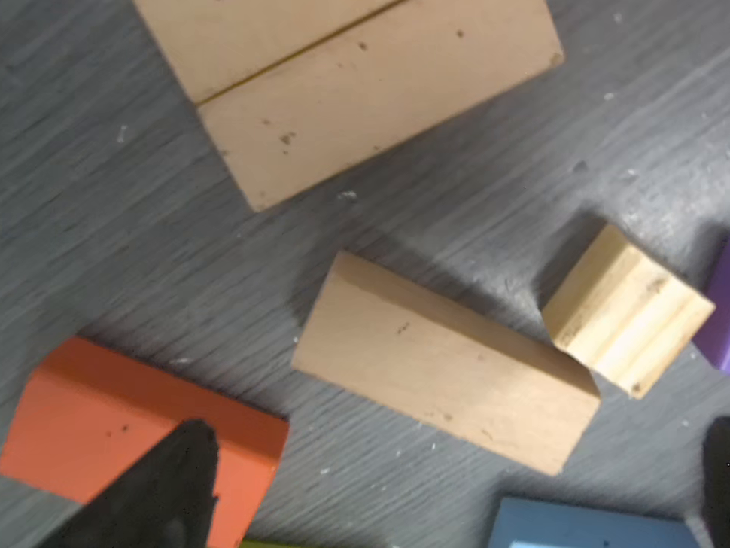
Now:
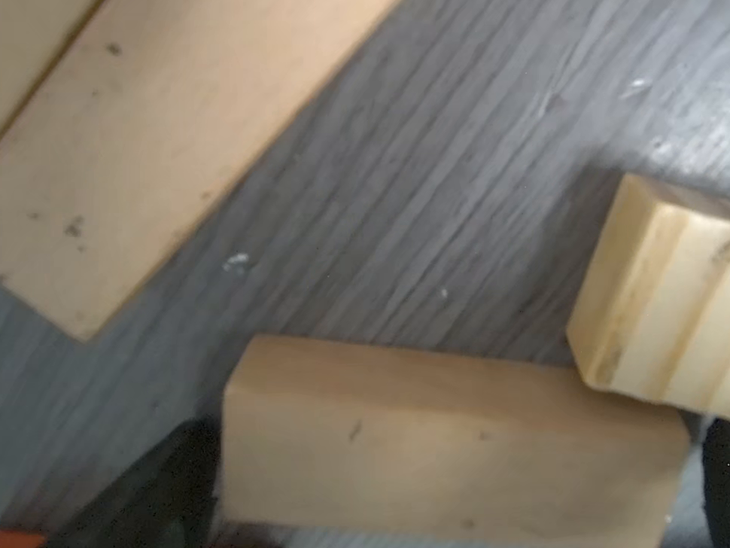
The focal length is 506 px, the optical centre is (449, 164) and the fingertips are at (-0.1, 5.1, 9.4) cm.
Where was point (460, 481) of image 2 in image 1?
[455, 384]
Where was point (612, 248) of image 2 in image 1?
[589, 264]
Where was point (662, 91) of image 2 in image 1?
[643, 181]
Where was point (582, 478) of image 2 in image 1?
[531, 406]
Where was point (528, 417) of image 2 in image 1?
[512, 353]
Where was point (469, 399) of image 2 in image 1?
[477, 331]
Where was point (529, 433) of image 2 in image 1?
[509, 364]
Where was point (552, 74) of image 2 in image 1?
[585, 148]
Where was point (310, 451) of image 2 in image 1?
[368, 333]
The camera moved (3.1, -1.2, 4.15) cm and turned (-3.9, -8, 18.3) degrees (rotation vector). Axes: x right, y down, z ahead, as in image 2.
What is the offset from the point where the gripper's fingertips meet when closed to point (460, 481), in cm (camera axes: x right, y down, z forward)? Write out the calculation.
Match in image 1: (455, 384)
Lens distortion: small
Without the rotation = (455, 384) rotated by (3.9, 8, -18.3) degrees = (587, 325)
Disparity in y = 325 - 481 = -156 px
Pixels from centre = 325 - 164 = 161 px
Depth = (focal length * move down - pixels from centre * move ahead) / disparity = (506 * (-1.2) - 161 * 4.15) / (-156) = (-607.2 - 668.15) / (-156) = -1275.35 / (-156) = 8.2 cm
Right of the camera: about 0.2 cm
Down from the camera: about 4.8 cm
From the fingertips = (right, down, depth) - fingertips = (0.2, 4.8, 8.2) - (-0.1, 5.1, 9.4) = (0.3, -0.3, -1.2) cm
Would closing now pinch that exact spot? yes
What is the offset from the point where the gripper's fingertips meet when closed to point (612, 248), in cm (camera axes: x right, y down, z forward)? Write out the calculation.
Match in image 1: (589, 264)
Lens distortion: small
Without the rotation = (589, 264) rotated by (3.9, 8, -18.3) degrees = (686, 171)
Disparity in y = 171 - 248 = -77 px
Pixels from centre = 171 - 164 = 7 px
Depth = (focal length * move down - pixels from centre * move ahead) / disparity = (506 * (-1.2) - 7 * 4.15) / (-77) = (-607.2 - 29.05) / (-77) = -636.25 / (-77) = 8.3 cm
Right of the camera = (x - centre x) * depth / focal length = (612 - 449) * 8.3 / 506 = 2.7 cm
Down from the camera = (y - centre y) * depth / focal length = (248 - 164) * 8.3 / 506 = 1.4 cm
From the fingertips = (right, down, depth) - fingertips = (2.7, 1.4, 8.3) - (-0.1, 5.1, 9.4) = (2.8, -3.7, -1.1) cm
Would closing now pinch that exact spot? no
